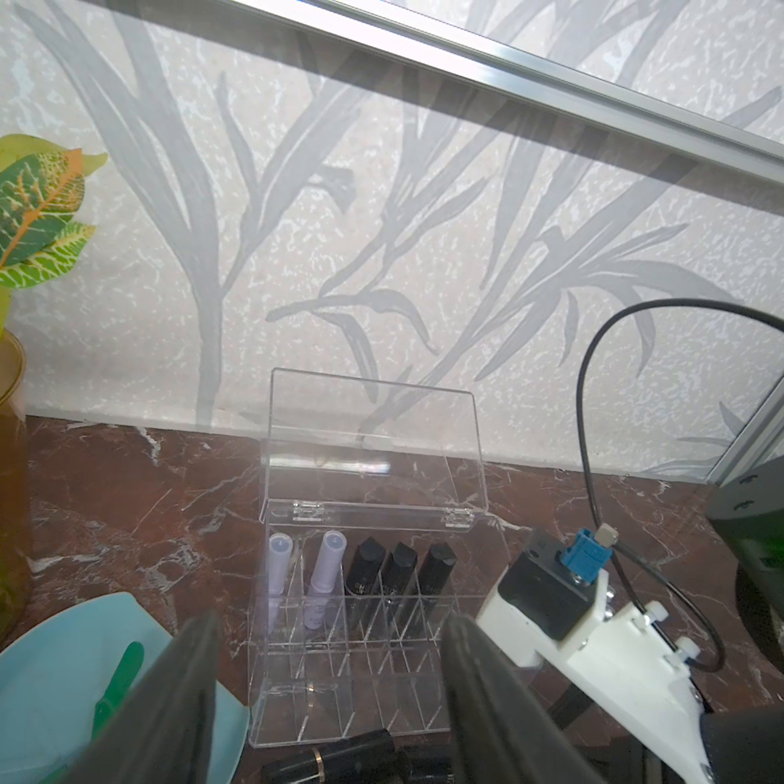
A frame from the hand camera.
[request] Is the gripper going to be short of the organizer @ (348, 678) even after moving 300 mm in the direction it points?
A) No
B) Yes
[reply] A)
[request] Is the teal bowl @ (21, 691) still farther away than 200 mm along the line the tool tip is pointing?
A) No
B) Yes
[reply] A)
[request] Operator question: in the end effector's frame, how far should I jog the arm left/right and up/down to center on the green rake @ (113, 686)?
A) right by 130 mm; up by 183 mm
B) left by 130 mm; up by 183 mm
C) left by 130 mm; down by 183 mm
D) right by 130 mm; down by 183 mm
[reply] C)
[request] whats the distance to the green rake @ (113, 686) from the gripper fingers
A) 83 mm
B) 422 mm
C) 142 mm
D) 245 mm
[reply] D)
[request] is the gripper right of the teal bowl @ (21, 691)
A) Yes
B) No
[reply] A)
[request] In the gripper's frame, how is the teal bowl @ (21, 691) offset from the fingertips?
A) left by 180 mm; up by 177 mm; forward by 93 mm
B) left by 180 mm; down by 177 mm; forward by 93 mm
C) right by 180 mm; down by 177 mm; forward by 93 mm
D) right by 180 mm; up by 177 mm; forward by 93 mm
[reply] B)
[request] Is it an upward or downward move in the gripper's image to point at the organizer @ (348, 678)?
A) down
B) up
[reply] A)
